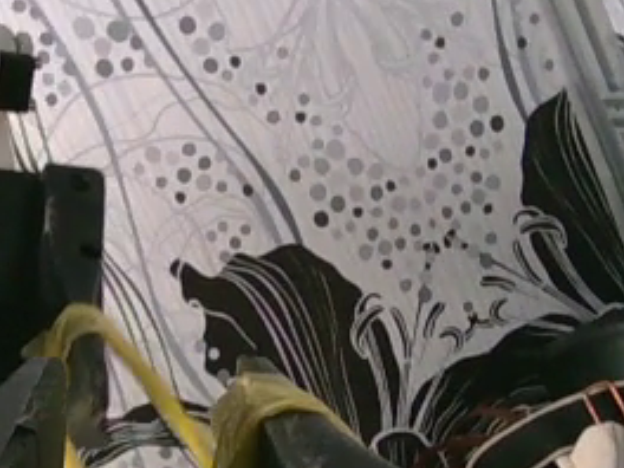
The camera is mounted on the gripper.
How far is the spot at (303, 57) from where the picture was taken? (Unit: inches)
approx. 31.9 inches
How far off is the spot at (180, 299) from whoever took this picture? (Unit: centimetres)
approx. 81.2 centimetres
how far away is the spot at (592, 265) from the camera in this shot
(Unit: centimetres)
approx. 93.6 centimetres
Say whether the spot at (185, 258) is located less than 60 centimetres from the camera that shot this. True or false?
false
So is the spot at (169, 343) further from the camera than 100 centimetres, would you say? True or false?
false
